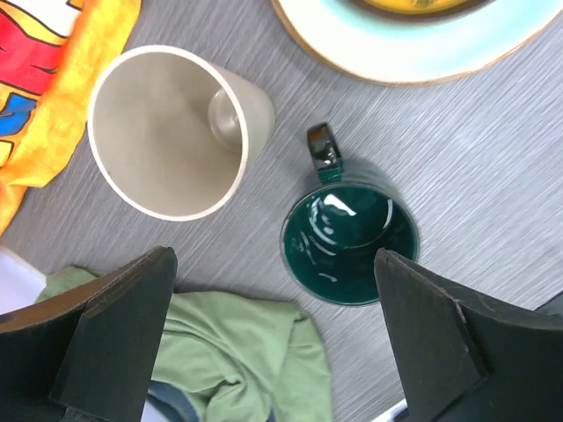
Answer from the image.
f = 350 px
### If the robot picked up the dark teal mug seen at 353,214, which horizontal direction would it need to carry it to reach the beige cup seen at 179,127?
Left

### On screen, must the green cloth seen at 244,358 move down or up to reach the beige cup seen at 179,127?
Up

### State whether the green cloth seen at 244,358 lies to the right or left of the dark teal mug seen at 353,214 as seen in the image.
Left

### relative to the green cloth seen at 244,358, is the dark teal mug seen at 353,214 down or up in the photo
Up

